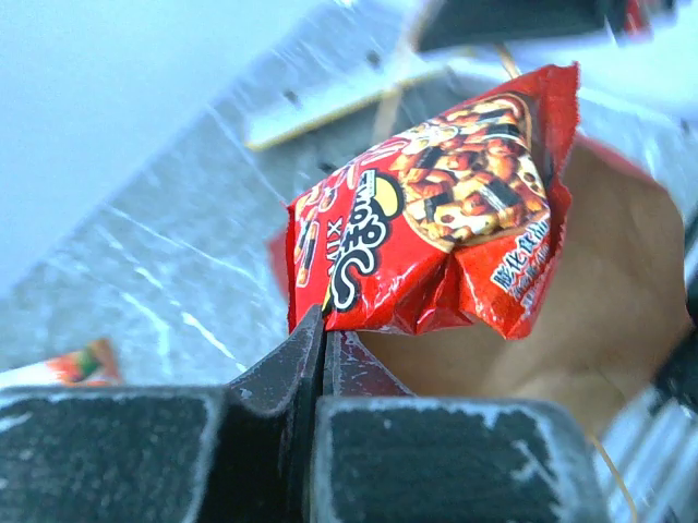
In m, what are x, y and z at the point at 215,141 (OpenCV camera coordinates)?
(-0.219, -0.204, 0.704)

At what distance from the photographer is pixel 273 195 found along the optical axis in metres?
0.632

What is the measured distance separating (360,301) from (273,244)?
487mm

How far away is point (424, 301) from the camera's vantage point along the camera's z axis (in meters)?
0.122

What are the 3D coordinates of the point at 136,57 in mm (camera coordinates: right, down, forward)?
(-308, -303, 617)

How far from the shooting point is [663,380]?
1.370 ft

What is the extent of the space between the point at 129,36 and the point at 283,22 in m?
0.289

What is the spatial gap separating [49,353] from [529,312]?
26.13 inches

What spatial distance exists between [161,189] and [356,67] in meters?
0.381

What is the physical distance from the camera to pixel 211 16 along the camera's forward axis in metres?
0.667

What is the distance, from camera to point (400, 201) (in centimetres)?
13.0

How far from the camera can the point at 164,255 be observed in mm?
620

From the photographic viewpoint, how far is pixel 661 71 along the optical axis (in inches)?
22.02

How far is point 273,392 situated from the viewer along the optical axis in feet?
0.250

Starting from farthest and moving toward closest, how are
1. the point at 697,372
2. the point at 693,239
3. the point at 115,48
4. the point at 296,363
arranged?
the point at 115,48 > the point at 693,239 > the point at 697,372 > the point at 296,363

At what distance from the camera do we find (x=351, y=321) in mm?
119

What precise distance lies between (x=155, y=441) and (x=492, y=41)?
20.0 cm

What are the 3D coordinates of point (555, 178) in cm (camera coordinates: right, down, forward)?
(6.2, -2.6, 12.6)

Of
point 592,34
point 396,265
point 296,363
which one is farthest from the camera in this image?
point 592,34

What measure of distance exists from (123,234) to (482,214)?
0.657 metres

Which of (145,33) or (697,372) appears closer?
(697,372)

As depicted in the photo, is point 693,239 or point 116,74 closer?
point 693,239

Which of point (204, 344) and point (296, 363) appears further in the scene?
point (204, 344)
